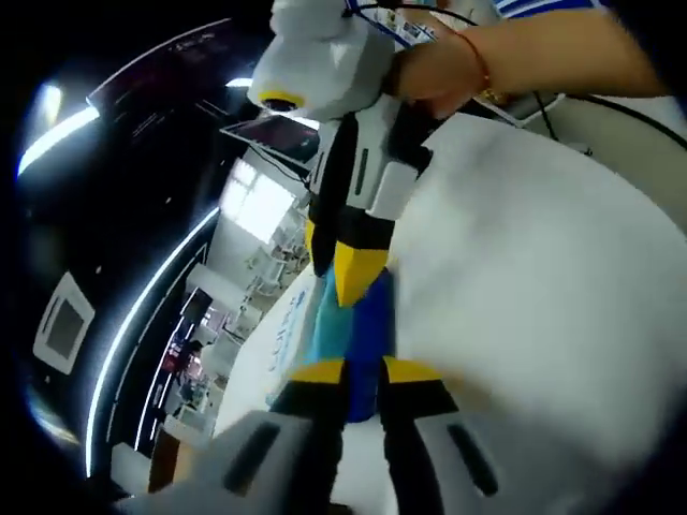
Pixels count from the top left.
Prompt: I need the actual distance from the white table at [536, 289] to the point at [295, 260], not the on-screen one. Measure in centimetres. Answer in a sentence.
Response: A straight line from the white table at [536, 289] to the point at [295, 260] would be 413.3cm long.

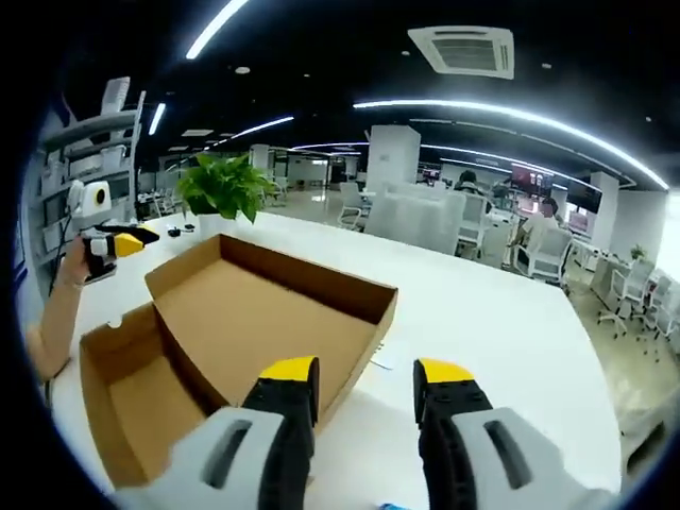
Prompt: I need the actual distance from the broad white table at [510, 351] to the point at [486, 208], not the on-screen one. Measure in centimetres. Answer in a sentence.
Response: A straight line from the broad white table at [510, 351] to the point at [486, 208] would be 216.9cm long.

